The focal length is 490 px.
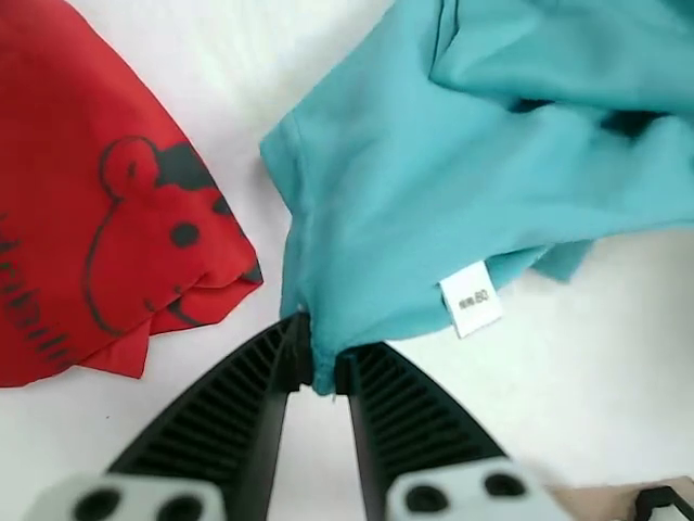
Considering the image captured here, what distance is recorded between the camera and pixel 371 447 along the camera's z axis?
0.09 m

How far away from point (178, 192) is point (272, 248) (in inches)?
1.84

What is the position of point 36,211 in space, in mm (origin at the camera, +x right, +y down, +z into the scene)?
(-117, -17, 194)

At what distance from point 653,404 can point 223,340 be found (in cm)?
19.5

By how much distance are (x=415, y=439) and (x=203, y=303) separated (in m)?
0.13

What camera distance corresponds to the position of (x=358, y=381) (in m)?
0.11

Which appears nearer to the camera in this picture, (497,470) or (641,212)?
(497,470)

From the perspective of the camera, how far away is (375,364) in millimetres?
114

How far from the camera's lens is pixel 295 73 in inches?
7.53

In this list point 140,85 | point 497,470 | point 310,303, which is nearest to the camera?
point 497,470

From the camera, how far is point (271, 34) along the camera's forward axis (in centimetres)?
18.9

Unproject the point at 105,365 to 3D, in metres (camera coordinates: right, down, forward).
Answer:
(-0.097, 0.047, 0.210)

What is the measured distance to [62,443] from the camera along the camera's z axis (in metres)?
0.25

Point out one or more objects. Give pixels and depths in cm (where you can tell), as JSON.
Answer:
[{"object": "red shirt", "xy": [99, 207], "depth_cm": 19.1}, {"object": "small white tag", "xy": [472, 296]}]

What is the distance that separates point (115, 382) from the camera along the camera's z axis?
237 millimetres

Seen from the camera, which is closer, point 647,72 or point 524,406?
point 647,72

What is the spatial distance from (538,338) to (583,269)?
0.115 ft

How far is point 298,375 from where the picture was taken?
0.12m
